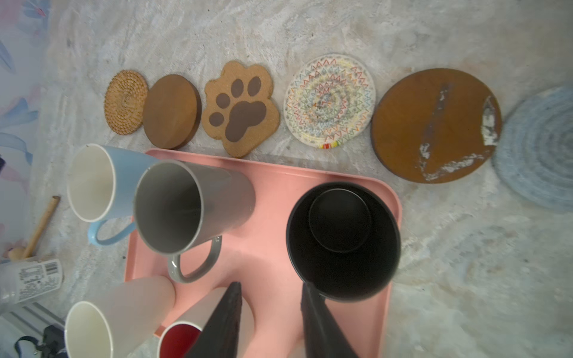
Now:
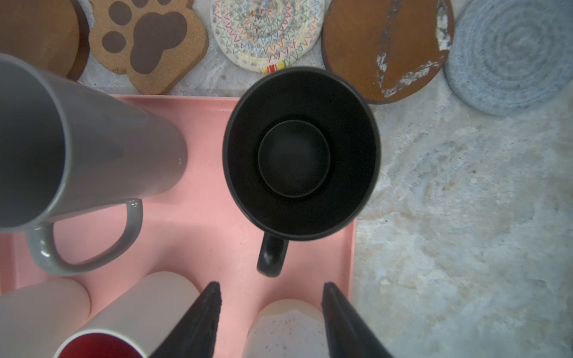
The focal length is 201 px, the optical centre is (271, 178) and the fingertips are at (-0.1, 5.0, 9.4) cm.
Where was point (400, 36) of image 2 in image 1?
[444, 130]
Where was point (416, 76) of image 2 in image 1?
[459, 165]
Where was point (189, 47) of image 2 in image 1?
[266, 126]
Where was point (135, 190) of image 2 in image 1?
[221, 230]
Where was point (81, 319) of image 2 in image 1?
[169, 308]
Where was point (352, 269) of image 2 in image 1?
[384, 326]
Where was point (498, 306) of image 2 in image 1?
out of view
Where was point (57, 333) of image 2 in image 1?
[156, 316]
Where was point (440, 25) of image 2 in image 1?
[486, 123]
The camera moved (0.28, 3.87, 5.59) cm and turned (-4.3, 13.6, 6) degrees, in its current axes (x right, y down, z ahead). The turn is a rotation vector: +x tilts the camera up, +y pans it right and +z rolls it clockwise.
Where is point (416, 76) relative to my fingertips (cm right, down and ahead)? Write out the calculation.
In image 1: (459, 165)
Lens distortion: small, but non-square pixels can throw off triangulation
Estimated depth ≈ 17.4 cm
Right of the camera ≈ 12.6 cm
Down from the camera ≈ -8.3 cm
From the fingertips = (right, down, depth) − fingertips = (12.6, -8.3, 17.4) − (-0.1, 5.0, 9.4) = (12.7, -13.3, 8.0) cm
Is that point where the fingertips would close? no
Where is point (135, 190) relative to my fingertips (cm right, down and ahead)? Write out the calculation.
In image 1: (221, 230)
Lens distortion: small
With the camera's turn undone = (221, 230) rotated by (4.3, -13.6, -6) degrees = (173, 226)
Parallax in x = 173 − 135 = 38 px
Pixels from centre = 173 − 271 = -98 px
Depth = (focal length × move right − pixels from centre × move ahead) ÷ parallax = (201 × 0.28 − (-98) × 5.59) ÷ 38 = (56.28 − (-547.82)) ÷ 38 = 604.1 ÷ 38 = 15.9 cm
Right of the camera ≈ -10.7 cm
Down from the camera ≈ 0.8 cm
From the fingertips = (right, down, depth) − fingertips = (-10.7, 0.8, 15.9) − (-0.1, 5.0, 9.4) = (-10.6, -4.2, 6.5) cm
Is that point where the fingertips would close? no
